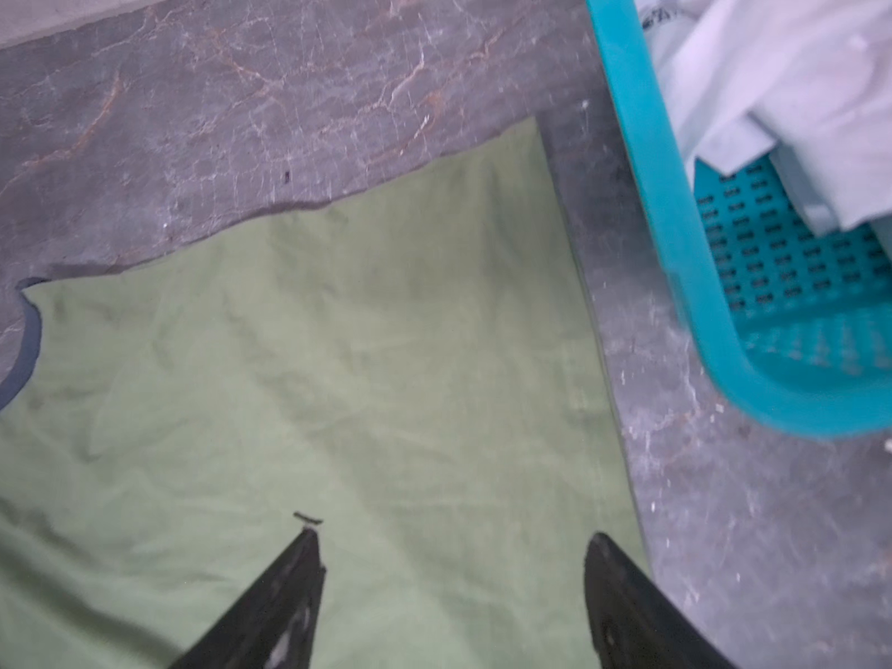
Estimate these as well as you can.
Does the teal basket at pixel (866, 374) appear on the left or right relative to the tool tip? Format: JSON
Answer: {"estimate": "right"}
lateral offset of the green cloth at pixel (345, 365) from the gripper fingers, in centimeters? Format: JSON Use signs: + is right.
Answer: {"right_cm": -7.6}
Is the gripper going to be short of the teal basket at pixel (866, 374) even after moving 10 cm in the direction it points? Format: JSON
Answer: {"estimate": false}
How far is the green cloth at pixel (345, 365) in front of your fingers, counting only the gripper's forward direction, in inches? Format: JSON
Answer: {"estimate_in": 6.5}
